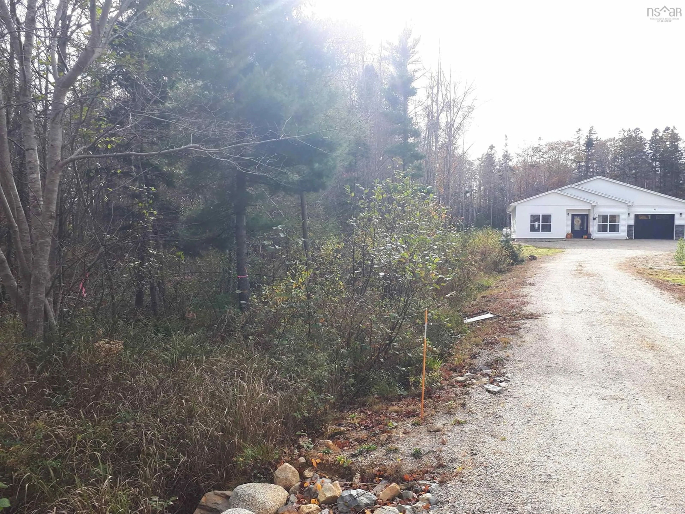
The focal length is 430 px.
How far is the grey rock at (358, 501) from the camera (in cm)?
354.3
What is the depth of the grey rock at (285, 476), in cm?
390.6
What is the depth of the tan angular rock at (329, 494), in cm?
363.1
